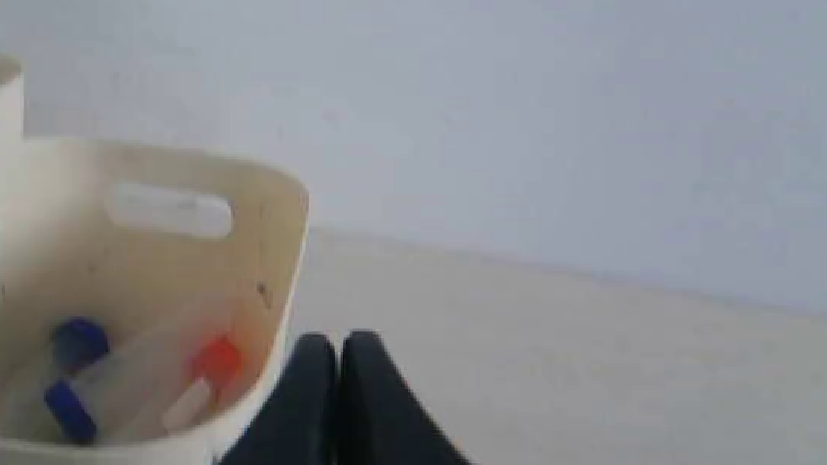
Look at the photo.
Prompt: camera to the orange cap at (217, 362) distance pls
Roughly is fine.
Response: About 48 cm from the camera.

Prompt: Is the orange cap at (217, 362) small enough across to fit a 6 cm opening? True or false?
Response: true

